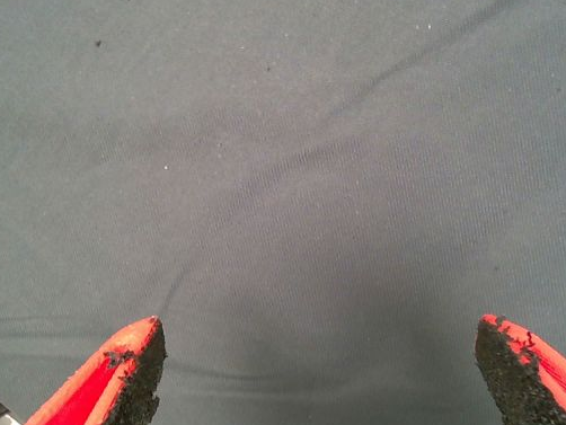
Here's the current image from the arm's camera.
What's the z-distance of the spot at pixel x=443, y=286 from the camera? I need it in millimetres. 168
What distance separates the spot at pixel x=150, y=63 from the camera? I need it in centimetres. 17.1
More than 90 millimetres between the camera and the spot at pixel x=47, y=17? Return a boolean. true
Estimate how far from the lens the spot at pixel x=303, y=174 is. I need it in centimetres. 17.0
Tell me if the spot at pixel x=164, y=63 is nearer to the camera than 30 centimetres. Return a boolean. true
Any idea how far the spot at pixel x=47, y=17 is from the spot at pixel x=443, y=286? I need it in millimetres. 188
